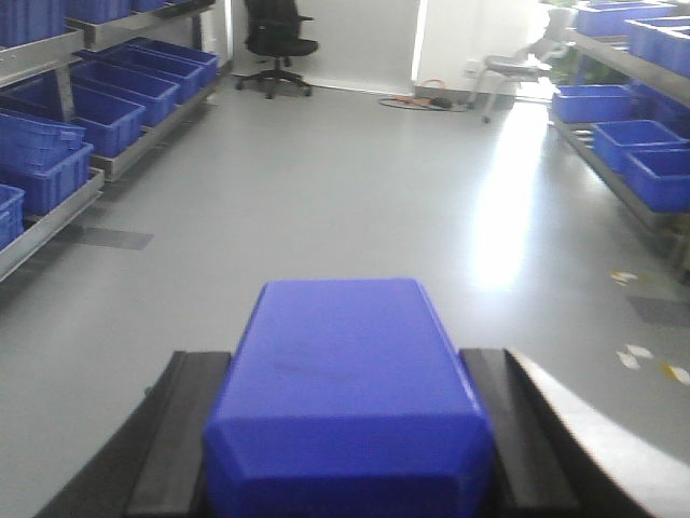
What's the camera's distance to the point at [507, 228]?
2.53 meters
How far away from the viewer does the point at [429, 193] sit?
2.83 meters
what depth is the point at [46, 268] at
1.90 meters
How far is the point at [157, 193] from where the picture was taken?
2.53 meters
